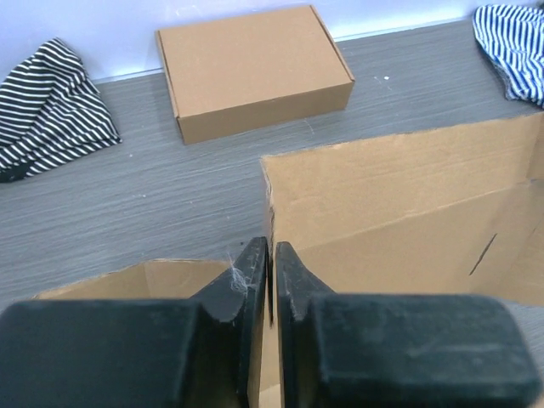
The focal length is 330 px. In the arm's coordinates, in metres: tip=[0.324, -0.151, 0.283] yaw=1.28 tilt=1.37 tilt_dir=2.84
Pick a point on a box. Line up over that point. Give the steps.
Box: at (244, 72)
Going straight down, the gripper lands at: (260, 327)
Gap right in the image ≈ -0.031 m
Gap up in the image ≈ 0.337 m
Image right, in the arm's axes = (cos(yaw), sin(yaw)) = (cos(1.28), sin(1.28)) = (0.287, 0.958)
Image up, in the arm's axes = (-sin(yaw), cos(yaw)) = (-0.958, 0.287)
Move = gap right · image right + gap up · image up = -0.031 · (0.287, 0.958) + 0.337 · (-0.958, 0.287) = (-0.332, 0.067) m
New position = tip + move = (0.324, -0.151) + (-0.332, 0.067) = (-0.008, -0.084) m
Distance to move = √((-0.332)² + 0.067²) = 0.339 m
Lined up before moving (within 0.02 m)? 0.339 ≥ 0.02, so no
